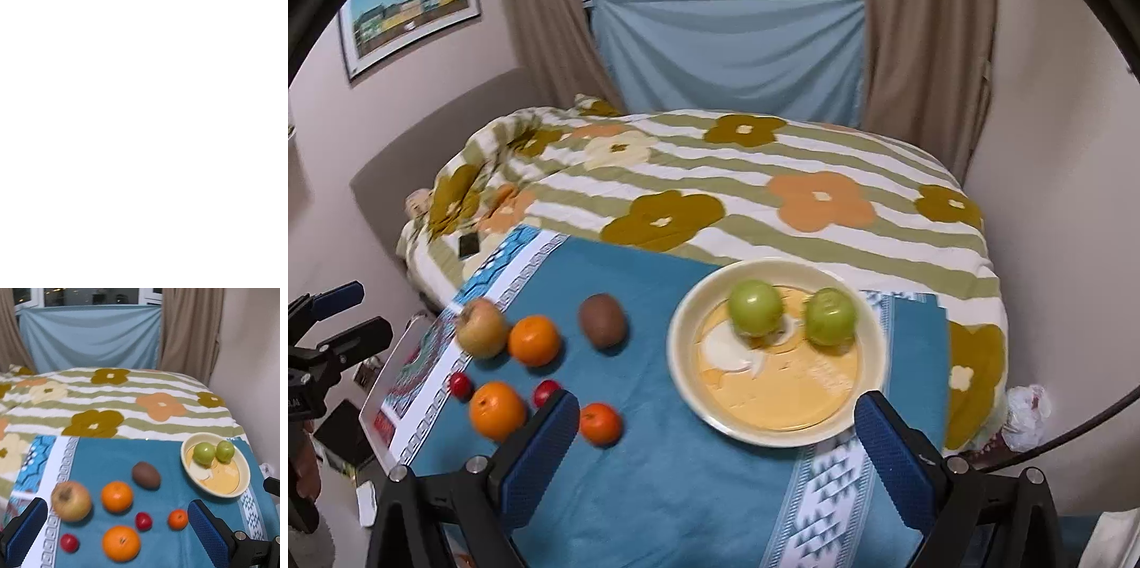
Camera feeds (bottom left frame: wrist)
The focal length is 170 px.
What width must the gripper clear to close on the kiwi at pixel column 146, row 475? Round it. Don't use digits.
seven centimetres
